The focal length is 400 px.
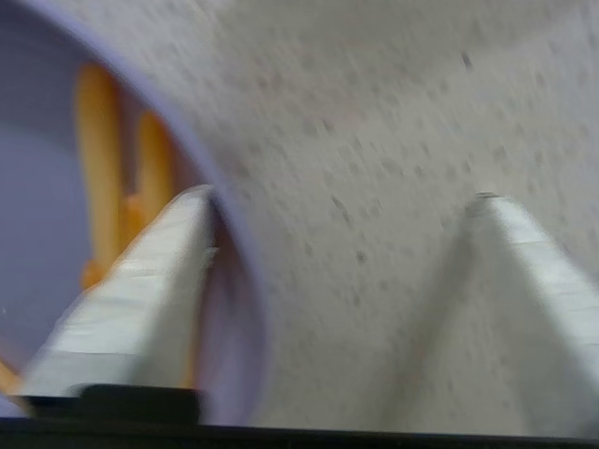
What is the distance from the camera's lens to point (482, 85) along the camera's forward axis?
4.59 inches

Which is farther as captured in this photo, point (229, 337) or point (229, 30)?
point (229, 337)

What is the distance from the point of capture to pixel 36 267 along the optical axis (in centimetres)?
16.5

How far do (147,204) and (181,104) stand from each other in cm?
3.6

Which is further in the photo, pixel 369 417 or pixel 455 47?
pixel 369 417

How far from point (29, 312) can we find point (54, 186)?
0.063 meters

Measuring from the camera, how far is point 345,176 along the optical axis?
0.431ft

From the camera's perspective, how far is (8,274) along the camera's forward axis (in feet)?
0.549

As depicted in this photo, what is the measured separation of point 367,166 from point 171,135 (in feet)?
0.213

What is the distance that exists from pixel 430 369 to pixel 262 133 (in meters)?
0.113

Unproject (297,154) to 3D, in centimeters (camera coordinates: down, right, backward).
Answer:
(-2.3, -0.1, -13.0)

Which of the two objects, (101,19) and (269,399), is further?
(269,399)

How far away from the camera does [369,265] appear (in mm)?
144

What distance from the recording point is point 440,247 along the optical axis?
13.8 centimetres

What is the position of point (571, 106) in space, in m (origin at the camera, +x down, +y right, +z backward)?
(-0.035, 0.081, -0.117)

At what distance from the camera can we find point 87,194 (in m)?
0.149

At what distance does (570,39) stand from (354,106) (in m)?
0.062

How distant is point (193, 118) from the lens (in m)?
0.129

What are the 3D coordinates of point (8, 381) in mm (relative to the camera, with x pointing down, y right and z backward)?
(73, -135, -187)

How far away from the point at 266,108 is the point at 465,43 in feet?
0.198

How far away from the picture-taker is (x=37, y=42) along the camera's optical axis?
12.8cm
